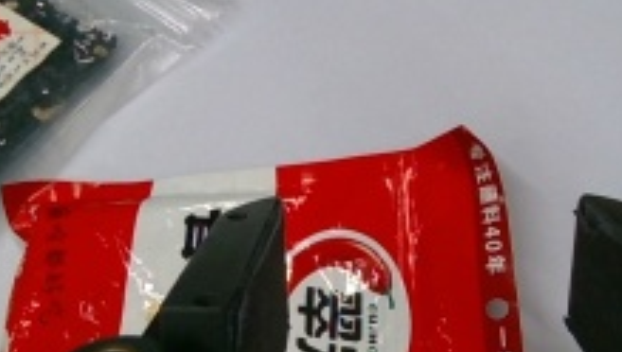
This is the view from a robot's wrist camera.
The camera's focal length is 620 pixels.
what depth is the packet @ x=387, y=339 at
Approx. 229 mm.
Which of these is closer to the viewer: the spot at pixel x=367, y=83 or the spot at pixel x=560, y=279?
The spot at pixel x=560, y=279.
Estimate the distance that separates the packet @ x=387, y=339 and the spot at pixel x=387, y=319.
Approx. 8 mm.
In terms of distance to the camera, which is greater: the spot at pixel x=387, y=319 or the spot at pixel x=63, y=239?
The spot at pixel x=63, y=239.
